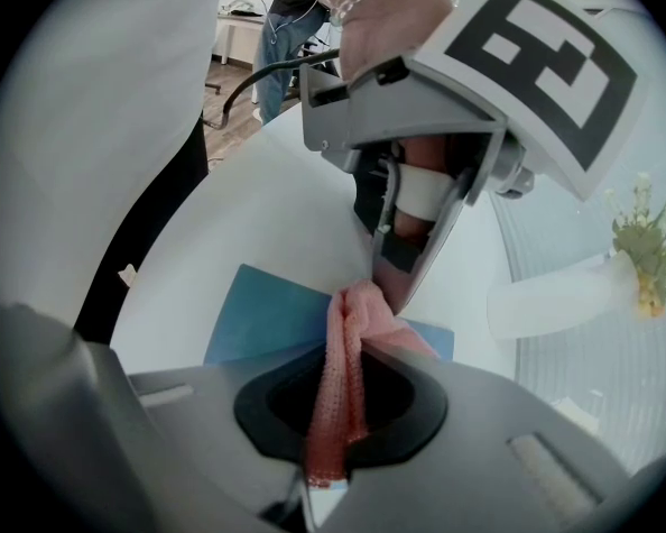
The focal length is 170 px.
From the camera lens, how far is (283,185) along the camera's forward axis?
0.469 ft

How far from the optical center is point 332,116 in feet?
0.244

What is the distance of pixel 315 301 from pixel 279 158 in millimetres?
142

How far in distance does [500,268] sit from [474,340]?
0.936 ft

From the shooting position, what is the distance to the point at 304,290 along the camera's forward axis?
11.8 centimetres

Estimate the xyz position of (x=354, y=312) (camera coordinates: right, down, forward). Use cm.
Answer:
(1.4, 3.1, 11.1)

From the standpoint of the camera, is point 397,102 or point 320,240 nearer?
point 397,102

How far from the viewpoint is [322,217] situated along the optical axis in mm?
150

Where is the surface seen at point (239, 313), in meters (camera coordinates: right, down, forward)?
(-0.058, 0.030, 0.098)

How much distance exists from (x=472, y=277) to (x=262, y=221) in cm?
32.8

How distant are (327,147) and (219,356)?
142 mm

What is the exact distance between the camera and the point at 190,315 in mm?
91

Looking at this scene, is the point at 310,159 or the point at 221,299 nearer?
the point at 221,299

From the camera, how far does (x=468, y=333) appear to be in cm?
20.1

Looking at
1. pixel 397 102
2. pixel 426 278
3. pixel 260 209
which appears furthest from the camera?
pixel 426 278

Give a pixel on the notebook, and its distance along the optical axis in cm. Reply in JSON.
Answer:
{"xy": [264, 321], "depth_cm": 10.2}

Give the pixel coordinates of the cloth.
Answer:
(340, 388)

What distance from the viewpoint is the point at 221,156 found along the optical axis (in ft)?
3.319

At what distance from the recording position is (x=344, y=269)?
14.5 cm
